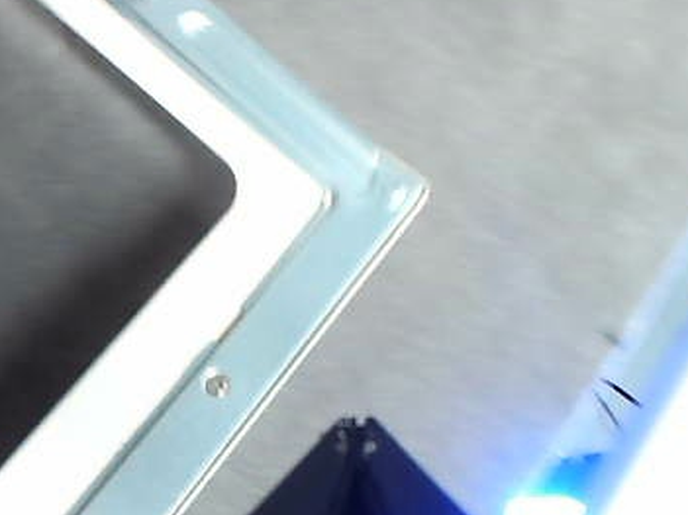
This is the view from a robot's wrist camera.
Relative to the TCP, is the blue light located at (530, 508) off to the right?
yes

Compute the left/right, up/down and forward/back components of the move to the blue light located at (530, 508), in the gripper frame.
right: 6.2 cm, down: 12.1 cm and forward: 16.5 cm

